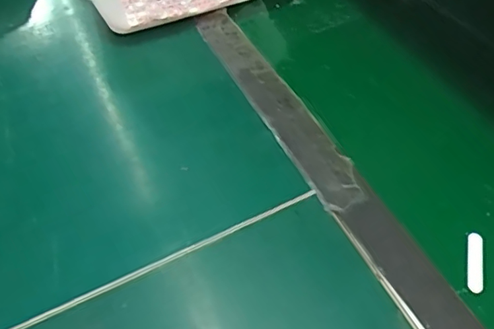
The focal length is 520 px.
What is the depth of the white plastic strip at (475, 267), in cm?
41.1
